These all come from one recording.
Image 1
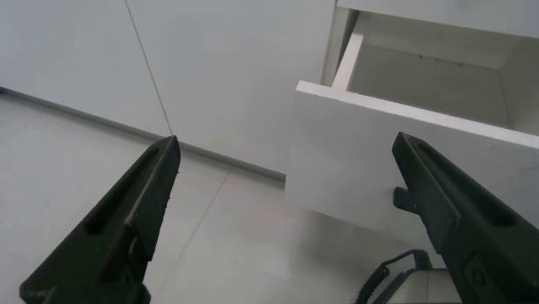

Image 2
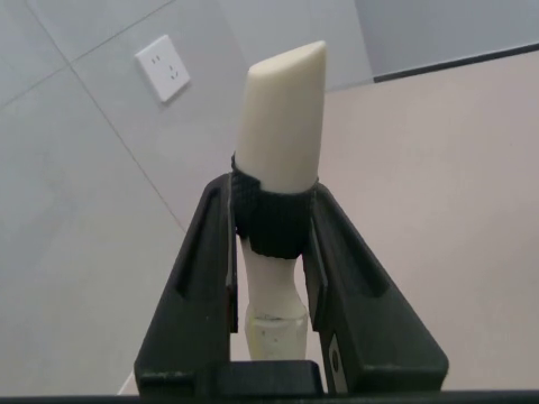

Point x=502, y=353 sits 39.1cm from the camera.
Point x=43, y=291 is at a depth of 44.3cm.
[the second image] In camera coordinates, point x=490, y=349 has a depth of 39.8cm.
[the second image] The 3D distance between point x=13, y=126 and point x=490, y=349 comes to 59.5cm.
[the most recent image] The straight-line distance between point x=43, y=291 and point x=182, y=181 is 29.0cm.
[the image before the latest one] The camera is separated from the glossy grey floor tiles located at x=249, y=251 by 75.5cm.
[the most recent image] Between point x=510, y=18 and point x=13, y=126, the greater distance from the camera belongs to point x=510, y=18.
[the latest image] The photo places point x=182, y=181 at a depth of 65.1cm.
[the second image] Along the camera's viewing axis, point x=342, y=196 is 68.5cm out.
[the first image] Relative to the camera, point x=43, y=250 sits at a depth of 75.4cm.
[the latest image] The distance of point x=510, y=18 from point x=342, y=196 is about 147.7cm.
